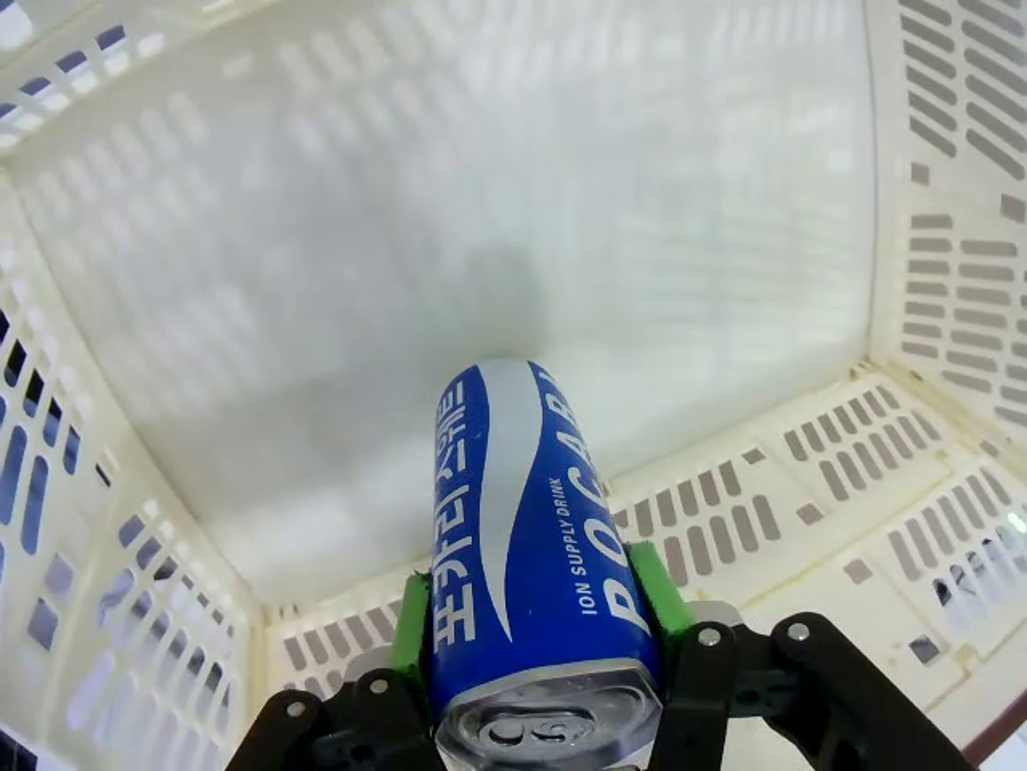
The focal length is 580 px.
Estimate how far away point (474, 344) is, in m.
0.221
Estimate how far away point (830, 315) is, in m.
0.261
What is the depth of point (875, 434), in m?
0.250
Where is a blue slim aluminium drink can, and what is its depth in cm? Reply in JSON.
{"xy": [543, 643], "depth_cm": 10.0}
